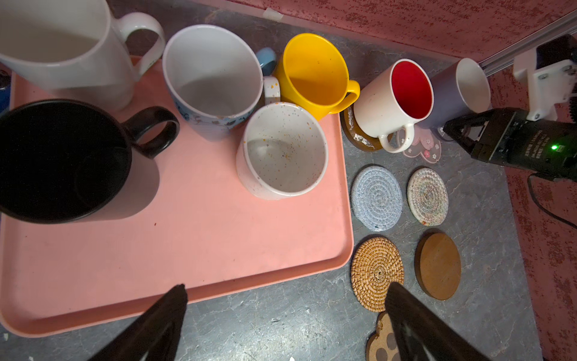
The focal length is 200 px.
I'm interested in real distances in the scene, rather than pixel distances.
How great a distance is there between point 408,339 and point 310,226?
221 millimetres

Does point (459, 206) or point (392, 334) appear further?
point (459, 206)

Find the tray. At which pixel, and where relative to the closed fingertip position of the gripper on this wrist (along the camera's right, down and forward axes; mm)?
[218,250], offset (-84, 32, 160)

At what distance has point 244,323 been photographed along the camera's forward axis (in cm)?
25.6

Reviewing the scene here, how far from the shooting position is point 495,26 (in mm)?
440

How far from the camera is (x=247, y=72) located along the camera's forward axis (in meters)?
0.202

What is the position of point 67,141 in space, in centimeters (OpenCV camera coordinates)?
(-19.1, -3.0, 17.7)

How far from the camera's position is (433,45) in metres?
0.476

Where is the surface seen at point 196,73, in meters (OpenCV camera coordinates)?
(-0.094, -0.102, 0.211)

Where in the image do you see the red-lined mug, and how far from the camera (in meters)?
(393, 103), 0.271 meters

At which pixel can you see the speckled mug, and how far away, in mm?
[282, 149], 290 mm

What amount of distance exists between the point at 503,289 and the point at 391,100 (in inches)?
19.51

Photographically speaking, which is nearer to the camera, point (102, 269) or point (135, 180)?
point (135, 180)

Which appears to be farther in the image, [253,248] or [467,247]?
[467,247]

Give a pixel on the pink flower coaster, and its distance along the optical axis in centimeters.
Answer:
(423, 149), 40.8 centimeters

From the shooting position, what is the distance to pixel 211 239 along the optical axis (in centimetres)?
25.3

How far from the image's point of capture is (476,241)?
1.422 feet

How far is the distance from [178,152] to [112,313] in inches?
6.72

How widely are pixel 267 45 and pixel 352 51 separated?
0.547ft

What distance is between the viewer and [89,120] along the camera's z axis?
0.532ft

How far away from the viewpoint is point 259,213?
278mm
